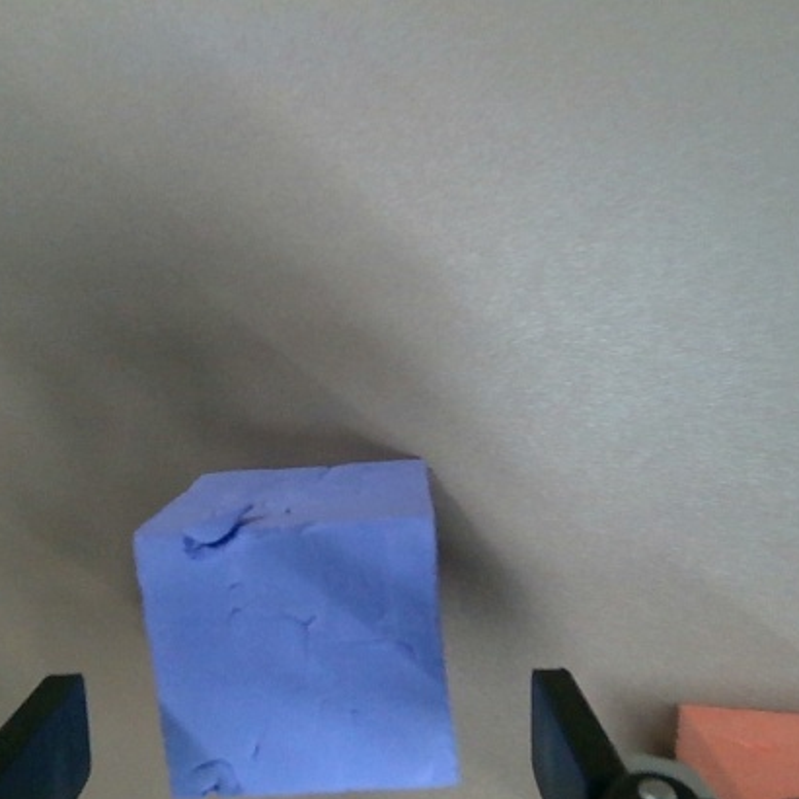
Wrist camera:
the light blue block at (289, 579) breadth = 5.9 cm
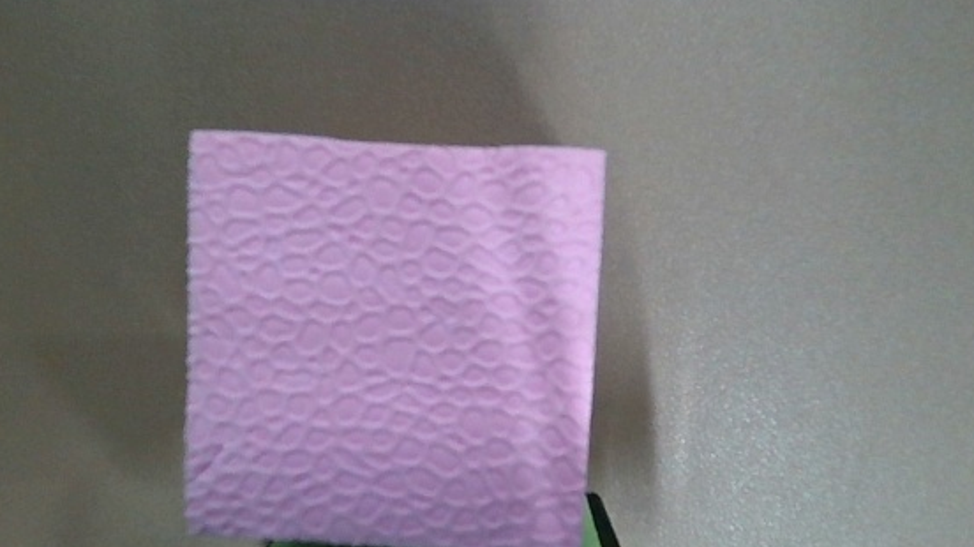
the pink block breadth = 5.9 cm
